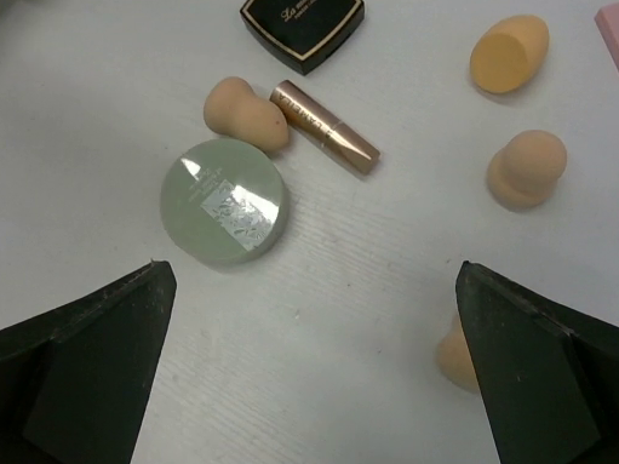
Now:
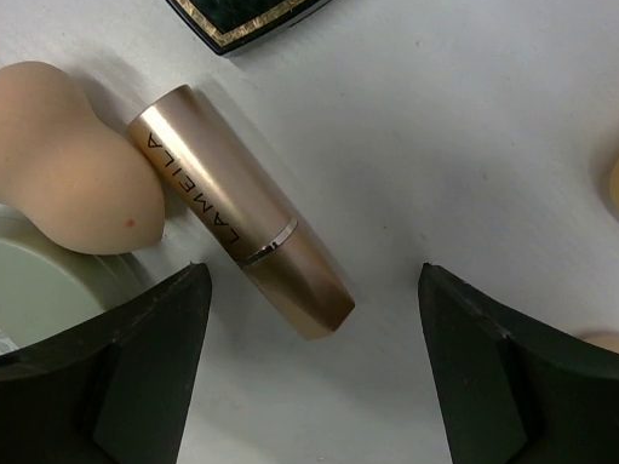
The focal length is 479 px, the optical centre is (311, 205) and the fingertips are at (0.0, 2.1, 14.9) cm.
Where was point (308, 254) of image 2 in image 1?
[345, 136]
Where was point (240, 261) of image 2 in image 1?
[320, 140]
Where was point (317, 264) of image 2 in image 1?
[350, 140]
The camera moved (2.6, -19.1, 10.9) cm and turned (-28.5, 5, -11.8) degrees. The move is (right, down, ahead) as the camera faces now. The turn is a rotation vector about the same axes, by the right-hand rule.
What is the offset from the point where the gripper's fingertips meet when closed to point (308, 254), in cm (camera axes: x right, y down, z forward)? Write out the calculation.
Same point in image 1: (345, 136)
Lens distortion: small
Corrected for the turn = (345, 136) rotated by (28.5, -5, 11.8) degrees = (351, -142)
Disparity in y = -142 - 254 = -396 px
Pixels from centre = -142 - 205 = -347 px
Depth = (focal length * move down - pixels from centre * move ahead) / disparity = (479 * (-19.1) - (-347) * 10.9) / (-396) = (-9148.9 - (-3782.3)) / (-396) = -5366.6 / (-396) = 13.6 cm
Right of the camera = (x - centre x) * depth / focal length = (308 - 311) * 13.6 / 479 = -0.1 cm
Down from the camera = (y - centre y) * depth / focal length = (254 - 205) * 13.6 / 479 = 1.4 cm
Offset = (right, down, depth) - fingertips = (-0.1, 1.4, 13.6) - (0.0, 2.1, 14.9) = (-0.1, -0.7, -1.3) cm
Would closing now pinch that exact spot? maybe
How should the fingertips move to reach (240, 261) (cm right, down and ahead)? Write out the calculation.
Same point in image 1: (320, 140)
Lens distortion: small
Corrected for the turn = (320, 140) rotated by (28.5, -5, 11.8) degrees = (320, -145)
Disparity in y = -145 - 261 = -406 px
Pixels from centre = -145 - 205 = -350 px
Depth = (focal length * move down - pixels from centre * move ahead) / disparity = (479 * (-19.1) - (-350) * 10.9) / (-406) = (-9148.9 - (-3815)) / (-406) = -5333.9 / (-406) = 13.1 cm
Right of the camera = (x - centre x) * depth / focal length = (240 - 311) * 13.1 / 479 = -1.9 cm
Down from the camera = (y - centre y) * depth / focal length = (261 - 205) * 13.1 / 479 = 1.5 cm
Offset = (right, down, depth) - fingertips = (-1.9, 1.5, 13.1) - (0.0, 2.1, 14.9) = (-1.9, -0.6, -1.8) cm
Would closing now pinch that exact spot? maybe
